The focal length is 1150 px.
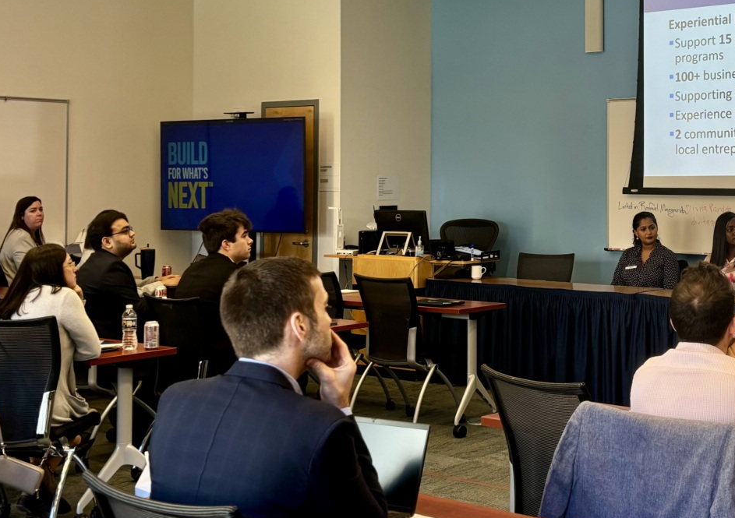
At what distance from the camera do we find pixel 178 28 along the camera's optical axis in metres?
10.6

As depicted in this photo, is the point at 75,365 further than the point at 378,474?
Yes

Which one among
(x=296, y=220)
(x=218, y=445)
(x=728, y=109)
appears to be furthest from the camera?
(x=296, y=220)

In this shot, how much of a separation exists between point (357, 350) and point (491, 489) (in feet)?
9.42

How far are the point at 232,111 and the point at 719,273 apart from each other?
7.74 meters

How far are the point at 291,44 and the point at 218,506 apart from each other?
26.8 feet

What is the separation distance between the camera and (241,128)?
986 cm

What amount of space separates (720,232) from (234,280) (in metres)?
5.97

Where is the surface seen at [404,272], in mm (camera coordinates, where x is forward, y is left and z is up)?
(8199, -271, -92)

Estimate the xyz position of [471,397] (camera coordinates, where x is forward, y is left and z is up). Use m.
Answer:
(7.27, -0.66, -0.87)

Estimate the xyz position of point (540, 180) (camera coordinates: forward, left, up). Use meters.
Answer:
(9.54, -1.45, 0.66)

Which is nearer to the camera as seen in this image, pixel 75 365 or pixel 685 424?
pixel 685 424

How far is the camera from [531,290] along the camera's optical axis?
7.66m

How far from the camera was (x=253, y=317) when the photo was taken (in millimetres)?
2458

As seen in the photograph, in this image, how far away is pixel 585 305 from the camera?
7319 mm

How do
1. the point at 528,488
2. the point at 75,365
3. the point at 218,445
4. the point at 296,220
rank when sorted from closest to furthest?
the point at 218,445 < the point at 528,488 < the point at 75,365 < the point at 296,220

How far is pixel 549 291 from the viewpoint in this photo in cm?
755

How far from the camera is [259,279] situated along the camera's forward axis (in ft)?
8.25

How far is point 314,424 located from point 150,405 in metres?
3.99

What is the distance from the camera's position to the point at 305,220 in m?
9.66

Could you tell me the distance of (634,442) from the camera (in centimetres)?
251

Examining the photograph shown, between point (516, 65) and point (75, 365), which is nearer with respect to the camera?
point (75, 365)

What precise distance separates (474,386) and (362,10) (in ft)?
13.0
